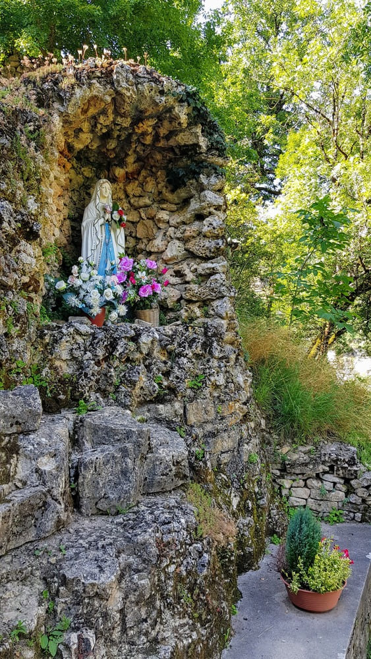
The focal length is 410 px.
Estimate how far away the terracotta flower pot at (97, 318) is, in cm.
400.8
